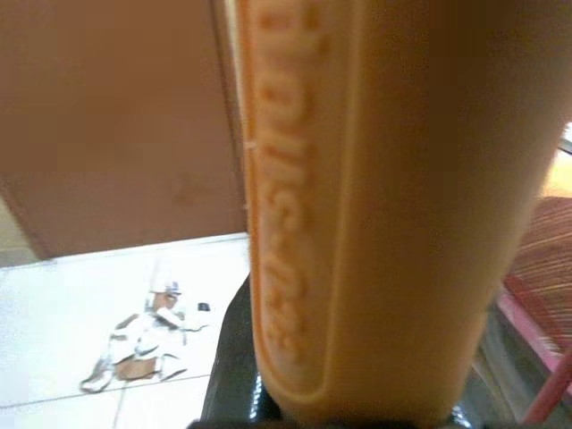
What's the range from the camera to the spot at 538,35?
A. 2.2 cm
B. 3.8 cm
B
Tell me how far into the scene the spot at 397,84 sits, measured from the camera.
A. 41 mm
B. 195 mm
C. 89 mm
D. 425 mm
A
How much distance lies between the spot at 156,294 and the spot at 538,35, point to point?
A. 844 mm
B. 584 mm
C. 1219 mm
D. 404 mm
C
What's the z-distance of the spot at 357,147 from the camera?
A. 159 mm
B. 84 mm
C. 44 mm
C
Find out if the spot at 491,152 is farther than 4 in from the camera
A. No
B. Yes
A
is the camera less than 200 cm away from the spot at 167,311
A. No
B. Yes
B
